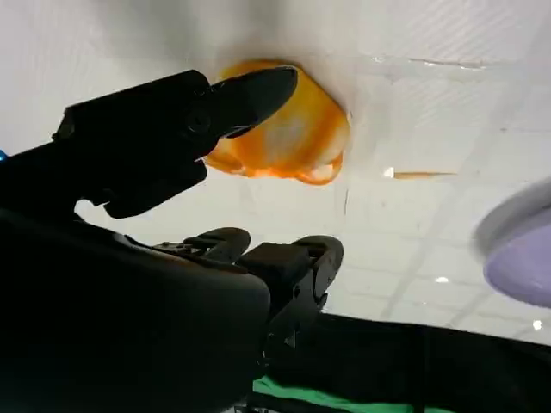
How far from the camera would you say the spot at <482, 86> is? Approx. 180 mm
Nearer to camera: the spot at <413, 170>, or the spot at <349, 373>? The spot at <413, 170>
Tell me if the spot at <411, 286> is farther away than the spot at <413, 393>. Nope
So how far is the spot at <411, 286> from the spot at <413, 170>? Approx. 212 mm
Which is farther from the spot the photo was taken from, the spot at <510, 384> or the spot at <524, 216>? The spot at <510, 384>
Can you estimate how far the spot at <349, 373> is from the spot at <510, 384>? Approx. 368 mm
